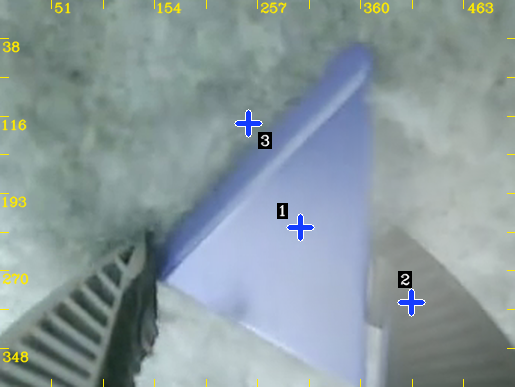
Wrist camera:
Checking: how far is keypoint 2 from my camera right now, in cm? 10.6
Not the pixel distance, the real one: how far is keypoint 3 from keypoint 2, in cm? 3.7
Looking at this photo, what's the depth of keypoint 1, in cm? 11.2
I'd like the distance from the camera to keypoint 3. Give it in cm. 10.6
